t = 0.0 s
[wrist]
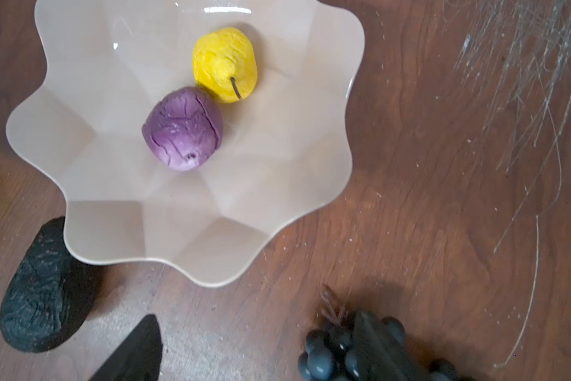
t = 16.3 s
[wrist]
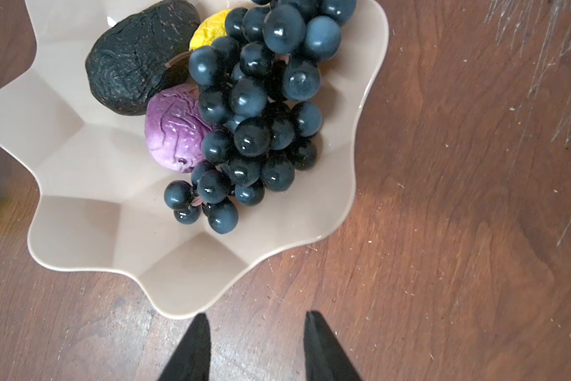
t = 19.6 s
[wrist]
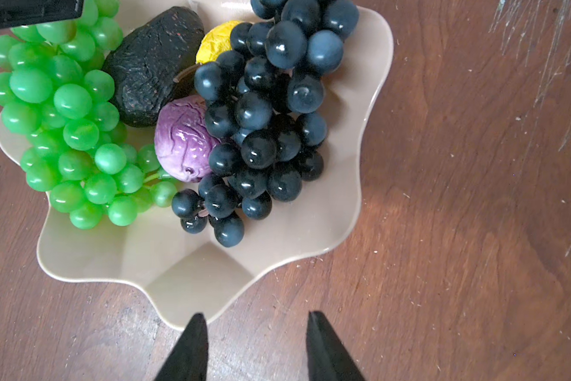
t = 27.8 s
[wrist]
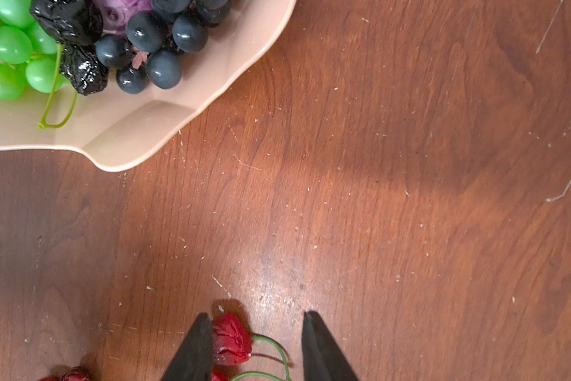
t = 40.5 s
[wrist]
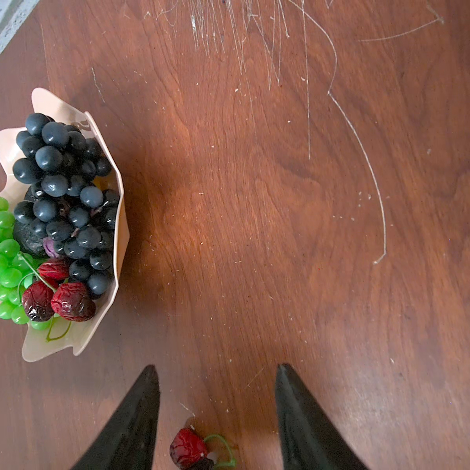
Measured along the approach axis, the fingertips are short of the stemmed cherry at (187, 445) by 6 cm.
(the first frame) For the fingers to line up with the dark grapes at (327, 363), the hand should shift 5 cm to the right.
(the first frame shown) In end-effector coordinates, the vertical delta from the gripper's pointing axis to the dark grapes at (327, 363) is 11 cm down.
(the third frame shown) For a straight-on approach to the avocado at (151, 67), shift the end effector 7 cm to the left and 5 cm up.
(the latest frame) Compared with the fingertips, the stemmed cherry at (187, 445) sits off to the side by 2 cm to the left.
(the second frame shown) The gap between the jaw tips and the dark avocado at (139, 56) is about 17 cm.
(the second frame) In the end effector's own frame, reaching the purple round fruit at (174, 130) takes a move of 5 cm to the left, 2 cm up and 11 cm forward.
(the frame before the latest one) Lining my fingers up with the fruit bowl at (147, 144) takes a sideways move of 5 cm to the left.
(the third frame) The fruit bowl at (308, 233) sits 7 cm from the gripper's fingertips.
